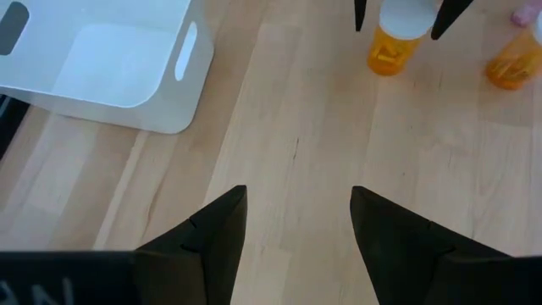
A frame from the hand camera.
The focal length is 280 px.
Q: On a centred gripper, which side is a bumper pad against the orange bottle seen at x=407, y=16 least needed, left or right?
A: left
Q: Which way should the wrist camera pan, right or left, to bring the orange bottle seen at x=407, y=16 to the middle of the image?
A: right
